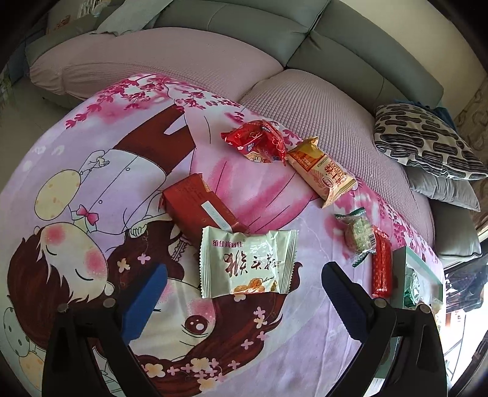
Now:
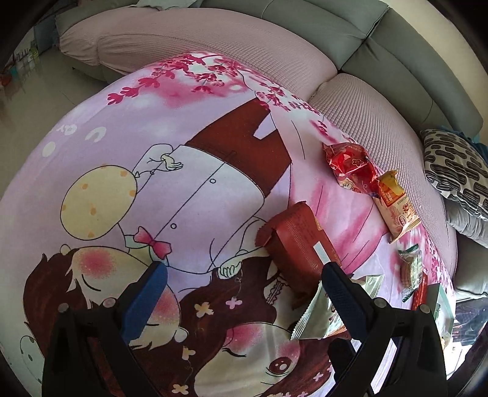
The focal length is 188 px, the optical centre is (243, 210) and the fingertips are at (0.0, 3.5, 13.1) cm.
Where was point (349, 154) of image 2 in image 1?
[248, 129]
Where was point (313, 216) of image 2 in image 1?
[202, 181]
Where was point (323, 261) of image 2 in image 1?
[212, 217]
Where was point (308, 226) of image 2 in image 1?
[195, 189]
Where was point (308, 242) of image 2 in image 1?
[195, 201]
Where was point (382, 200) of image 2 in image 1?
[300, 166]
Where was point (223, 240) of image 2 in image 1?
[133, 208]
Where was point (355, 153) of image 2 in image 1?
[253, 127]
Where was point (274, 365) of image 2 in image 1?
[189, 323]
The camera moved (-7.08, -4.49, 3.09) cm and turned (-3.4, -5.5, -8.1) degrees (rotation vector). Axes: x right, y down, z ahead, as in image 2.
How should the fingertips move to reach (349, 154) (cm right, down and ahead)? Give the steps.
Match in image 1: (248, 129)
Lens distortion: too large to triangulate
Depth by eye ≈ 16.1 cm
Right of the camera ≈ 10.8 cm
Down from the camera ≈ -5.6 cm
From the fingertips = (right, down, depth) - fingertips = (10.8, -5.6, 16.1) - (0.0, 3.5, 13.1) = (10.8, -9.1, 3.0) cm
Would the fingertips close on that exact spot? no
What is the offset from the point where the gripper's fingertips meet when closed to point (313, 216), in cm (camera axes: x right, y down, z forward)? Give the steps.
Match in image 1: (202, 181)
Lens distortion: small
With the camera's turn undone = (202, 181) rotated by (3.4, 5.5, 8.1) degrees = (225, 166)
Shift in x = 225 - 313 = -88 px
Pixels from centre = 225 - 243 = -18 px
Depth = (focal length * move right - pixels from centre * move ahead) / shift = (188 * (-7.08) - (-18) * 3.09) / (-88) = (-1331.04 - (-55.62)) / (-88) = -1275.42 / (-88) = 14.5 cm
Right of the camera ≈ 5.7 cm
Down from the camera ≈ 0.5 cm
From the fingertips = (right, down, depth) - fingertips = (5.7, 0.5, 14.5) - (0.0, 3.5, 13.1) = (5.7, -3.0, 1.4) cm
Would the fingertips close on that exact spot? no
